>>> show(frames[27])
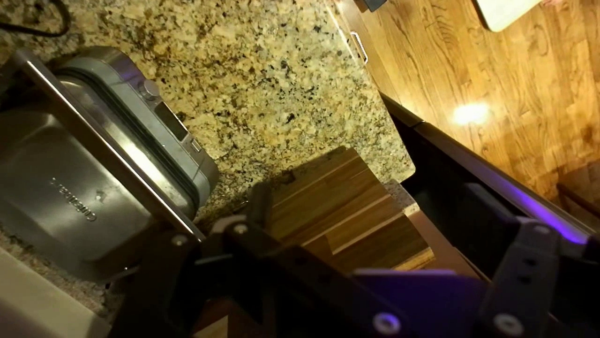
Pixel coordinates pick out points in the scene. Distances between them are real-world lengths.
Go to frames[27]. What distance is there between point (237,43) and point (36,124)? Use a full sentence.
The real-world distance between point (237,43) and point (36,124) is approximately 0.305 m.
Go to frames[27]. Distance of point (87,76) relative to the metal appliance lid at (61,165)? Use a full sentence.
The Euclidean distance from the metal appliance lid at (61,165) to point (87,76) measures 0.124 m.
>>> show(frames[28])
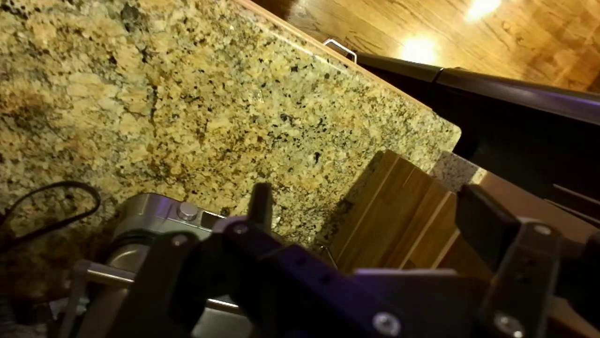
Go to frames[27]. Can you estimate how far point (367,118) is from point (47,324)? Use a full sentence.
A straight line from point (47,324) to point (367,118) would be 0.643 m long.
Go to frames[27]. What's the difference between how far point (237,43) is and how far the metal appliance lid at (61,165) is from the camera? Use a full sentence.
The front-to-back separation from the metal appliance lid at (61,165) back to point (237,43) is 0.115 m.
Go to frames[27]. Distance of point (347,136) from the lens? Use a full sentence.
The depth at point (347,136) is 0.676 m.
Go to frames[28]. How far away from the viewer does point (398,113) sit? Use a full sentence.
Looking through the camera, point (398,113) is about 0.636 m away.
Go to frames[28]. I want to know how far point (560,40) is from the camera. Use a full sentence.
The depth of point (560,40) is 1.799 m.
